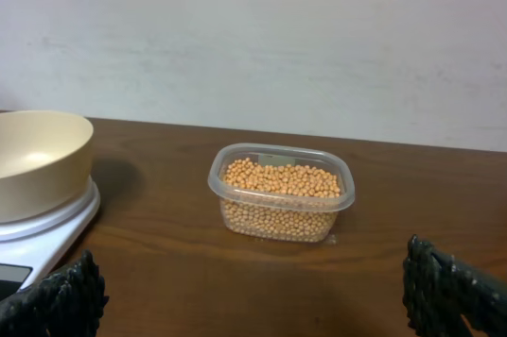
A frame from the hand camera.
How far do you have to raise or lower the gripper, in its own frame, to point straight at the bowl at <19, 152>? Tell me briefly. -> It's 2.7in down in the gripper's frame.
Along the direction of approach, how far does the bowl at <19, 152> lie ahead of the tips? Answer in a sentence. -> Along where the gripper points, the separation between its tips and the bowl at <19, 152> is 11.1in.
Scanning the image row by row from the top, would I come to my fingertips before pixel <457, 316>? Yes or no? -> Yes.
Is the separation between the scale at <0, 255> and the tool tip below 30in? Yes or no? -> yes
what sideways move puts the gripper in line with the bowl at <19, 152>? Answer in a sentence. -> Laterally, the bowl at <19, 152> lies away from the gripper tips by 11.2in to the left.
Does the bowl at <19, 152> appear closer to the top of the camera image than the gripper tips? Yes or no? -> Yes.
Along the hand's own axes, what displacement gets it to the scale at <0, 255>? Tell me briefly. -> It's 9.0in to the left, 4.7in down and 5.9in forward.
